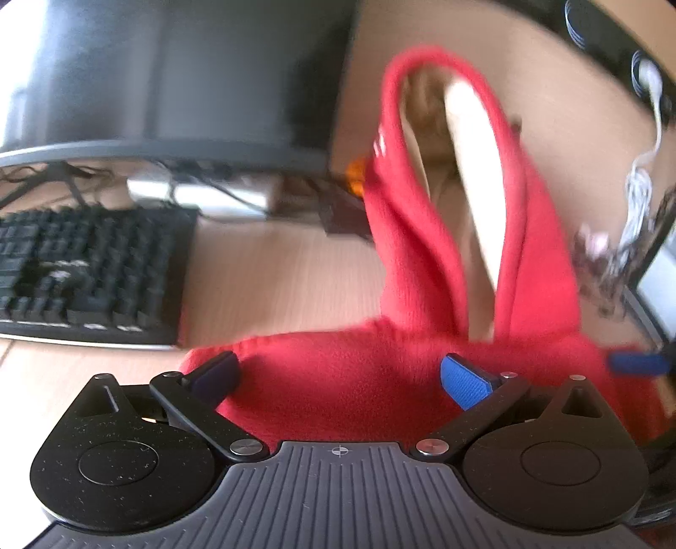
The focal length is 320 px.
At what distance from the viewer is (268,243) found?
280 millimetres

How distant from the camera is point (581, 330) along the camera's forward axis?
0.900 ft

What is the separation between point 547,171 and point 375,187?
26.4 cm

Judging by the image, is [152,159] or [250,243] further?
[250,243]

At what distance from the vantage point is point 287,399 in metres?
0.120

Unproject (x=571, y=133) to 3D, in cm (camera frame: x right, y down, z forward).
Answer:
(29.2, -18.5, 28.4)

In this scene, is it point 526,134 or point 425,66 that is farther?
point 526,134

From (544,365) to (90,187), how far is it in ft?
1.530

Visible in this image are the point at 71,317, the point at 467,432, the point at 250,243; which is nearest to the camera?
the point at 467,432

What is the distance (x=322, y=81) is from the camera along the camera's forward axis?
18.0 centimetres

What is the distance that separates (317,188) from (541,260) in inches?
9.26

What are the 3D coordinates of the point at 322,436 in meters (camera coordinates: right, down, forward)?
(-0.006, 0.061, 0.114)

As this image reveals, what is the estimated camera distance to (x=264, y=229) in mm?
295

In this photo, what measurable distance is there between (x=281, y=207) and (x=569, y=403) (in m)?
0.298

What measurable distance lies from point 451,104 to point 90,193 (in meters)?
0.387

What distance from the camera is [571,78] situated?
0.239 metres

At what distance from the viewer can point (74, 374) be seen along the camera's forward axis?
0.467 feet

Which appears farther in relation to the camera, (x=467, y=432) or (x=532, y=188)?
(x=532, y=188)

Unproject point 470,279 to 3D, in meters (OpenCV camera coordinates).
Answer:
(0.095, -0.001, 0.215)

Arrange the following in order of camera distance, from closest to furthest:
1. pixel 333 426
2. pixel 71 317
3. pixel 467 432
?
1. pixel 467 432
2. pixel 333 426
3. pixel 71 317

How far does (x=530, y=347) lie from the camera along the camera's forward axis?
0.470 feet

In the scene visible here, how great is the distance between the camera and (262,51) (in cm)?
16.5

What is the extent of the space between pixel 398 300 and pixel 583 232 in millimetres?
383
